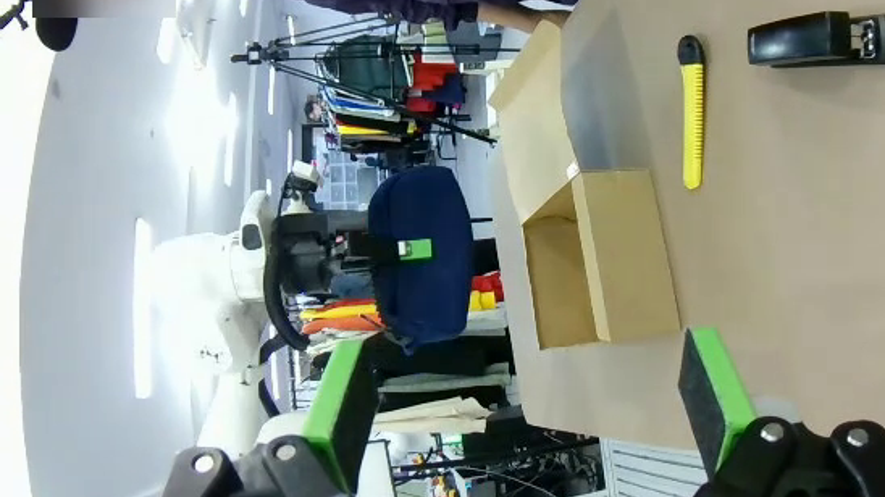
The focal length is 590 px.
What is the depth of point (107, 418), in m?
2.306
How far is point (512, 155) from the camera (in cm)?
82.3
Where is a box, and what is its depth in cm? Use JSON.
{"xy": [590, 223], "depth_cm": 58.9}
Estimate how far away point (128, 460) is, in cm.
241.0
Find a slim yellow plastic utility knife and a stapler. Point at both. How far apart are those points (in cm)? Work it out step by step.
Slim yellow plastic utility knife: at (690, 49), depth ≈ 51.8 cm
Stapler: at (830, 37), depth ≈ 31.0 cm
Difference in the image plane ≈ 4.5 cm
Depth difference = 51.8 - 31.0 = 20.8 cm
Total distance = sqrt(difference in the image plane^2 + depth difference^2) = sqrt(4.5^2 + 20.8^2) = 21.3 cm
